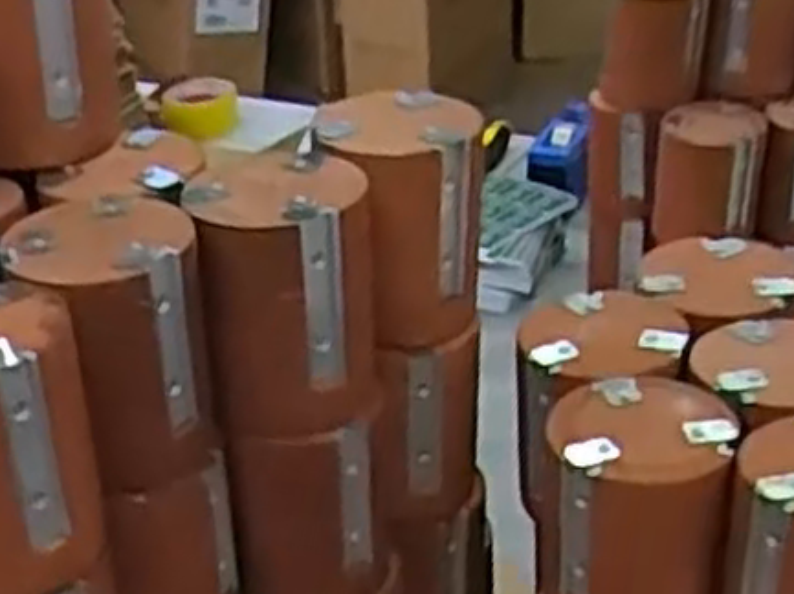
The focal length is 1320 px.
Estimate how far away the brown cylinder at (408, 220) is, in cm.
63.5
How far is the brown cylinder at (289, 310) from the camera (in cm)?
57.1
